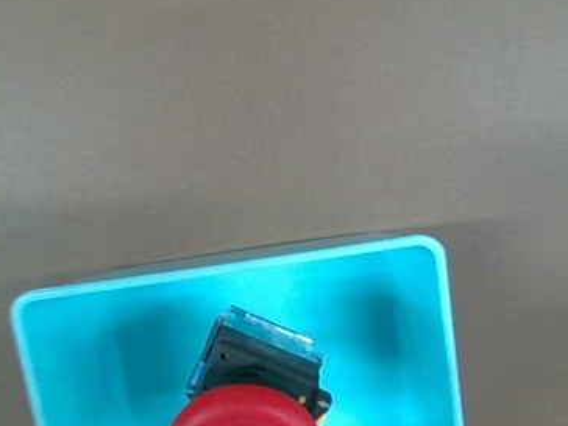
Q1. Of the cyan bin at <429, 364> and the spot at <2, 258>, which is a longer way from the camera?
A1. the spot at <2, 258>

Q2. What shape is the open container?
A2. It is a rectangle with rounded corners.

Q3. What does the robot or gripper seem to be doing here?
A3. Picking from or placing into a bin.

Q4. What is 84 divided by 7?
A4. It's 12.

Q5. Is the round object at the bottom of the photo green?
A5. No, it's red.

